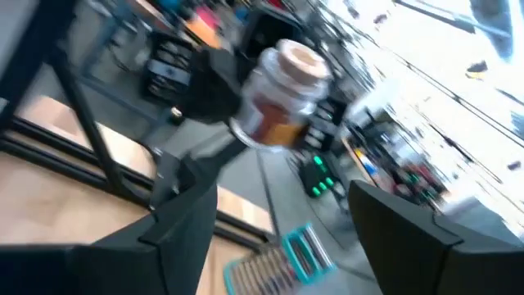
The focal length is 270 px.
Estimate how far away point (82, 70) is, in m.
1.769
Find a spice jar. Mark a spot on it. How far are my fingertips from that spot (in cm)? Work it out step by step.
Where the fingertips would meet: at (286, 192), depth ≈ 10.9 cm
Spice jar: at (284, 87), depth ≈ 13.6 cm
Forward = object depth − fingertip depth = 13.6 − 10.9 = 2.7 cm
Right of the fingertips ≈ 0.2 cm
Down from the fingertips ≈ -4.9 cm
Total distance = √(forward² + right² + down²) = √(2.7² + 0.2² + (-4.9)²) = 5.6 cm
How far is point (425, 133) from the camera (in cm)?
407.3
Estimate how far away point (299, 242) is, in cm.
59.1
